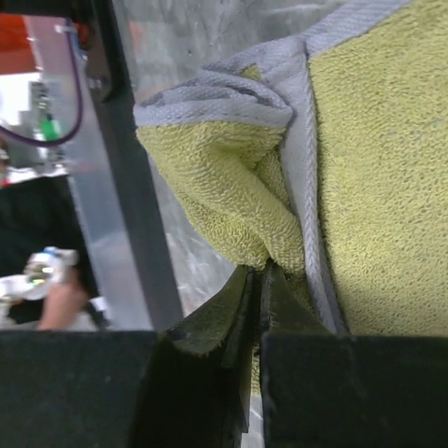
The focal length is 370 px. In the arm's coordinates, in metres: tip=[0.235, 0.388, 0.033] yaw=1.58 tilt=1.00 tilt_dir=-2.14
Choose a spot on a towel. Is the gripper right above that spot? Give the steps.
Towel: pixel (419, 140)
Spot straight below the gripper: (286, 258)
Error right in the image ≈ 0.056 m
Error up in the image ≈ 0.058 m
Image right, in the arm's axes = (cos(yaw), sin(yaw)) = (cos(1.58), sin(1.58)) = (-0.009, 1.000)
Image up, in the arm's axes = (-sin(yaw), cos(yaw)) = (-1.000, -0.009)
Move = error right × image right + error up × image up = 0.056 × (-0.009, 1.000) + 0.058 × (-1.000, -0.009) = (-0.059, 0.055) m
New position = tip + move = (0.235, 0.388) + (-0.059, 0.055) = (0.176, 0.443) m
Length of the move = √((-0.059)² + 0.055²) = 0.081 m
Lined up (within 0.02 m)? 0.081 ≥ 0.02, so no
